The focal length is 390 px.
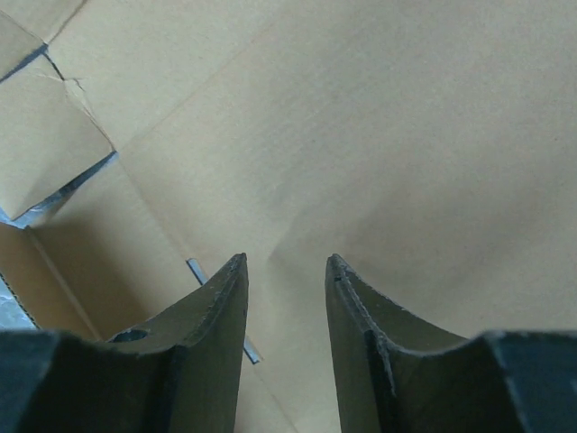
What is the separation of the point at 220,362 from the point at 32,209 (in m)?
0.153

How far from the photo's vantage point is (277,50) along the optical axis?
0.528 ft

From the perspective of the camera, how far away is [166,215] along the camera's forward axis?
7.08 inches

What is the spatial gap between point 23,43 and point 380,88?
16.3 centimetres

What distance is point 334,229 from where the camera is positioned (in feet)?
0.551

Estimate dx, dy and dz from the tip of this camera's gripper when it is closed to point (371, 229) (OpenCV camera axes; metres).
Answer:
(0.036, -0.012, 0.015)

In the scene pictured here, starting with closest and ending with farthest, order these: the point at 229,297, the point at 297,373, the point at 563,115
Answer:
the point at 229,297 → the point at 563,115 → the point at 297,373

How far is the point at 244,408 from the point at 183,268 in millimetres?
72

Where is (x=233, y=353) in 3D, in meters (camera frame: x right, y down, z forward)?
(-0.015, 0.038, 0.107)

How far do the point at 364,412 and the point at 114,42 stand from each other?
0.180 meters

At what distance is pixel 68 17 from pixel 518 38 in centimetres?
19.0

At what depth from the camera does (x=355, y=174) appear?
16.3cm

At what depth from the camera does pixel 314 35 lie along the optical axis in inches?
6.19

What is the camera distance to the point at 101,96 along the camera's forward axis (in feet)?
0.592

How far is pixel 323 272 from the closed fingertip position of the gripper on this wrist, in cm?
2.9

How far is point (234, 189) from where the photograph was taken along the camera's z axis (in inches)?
6.80

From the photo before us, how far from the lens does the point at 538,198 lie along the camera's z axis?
149 mm

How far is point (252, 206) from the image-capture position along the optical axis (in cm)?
17.2

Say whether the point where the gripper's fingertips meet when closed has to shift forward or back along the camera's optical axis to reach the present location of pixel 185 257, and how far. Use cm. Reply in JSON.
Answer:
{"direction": "forward", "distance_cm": 3.1}

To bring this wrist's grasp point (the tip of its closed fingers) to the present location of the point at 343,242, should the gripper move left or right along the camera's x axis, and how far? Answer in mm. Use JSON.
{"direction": "right", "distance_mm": 24}

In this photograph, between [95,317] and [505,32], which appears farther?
[95,317]

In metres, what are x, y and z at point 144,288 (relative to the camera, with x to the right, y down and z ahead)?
(-0.068, 0.034, 0.184)

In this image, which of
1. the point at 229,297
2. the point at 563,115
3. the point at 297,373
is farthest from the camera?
the point at 297,373

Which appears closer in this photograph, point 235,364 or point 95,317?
point 235,364

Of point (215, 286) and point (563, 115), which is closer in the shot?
point (215, 286)

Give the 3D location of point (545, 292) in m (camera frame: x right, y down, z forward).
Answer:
(0.101, 0.030, 0.151)

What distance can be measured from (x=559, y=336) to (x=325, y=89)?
5.55 inches
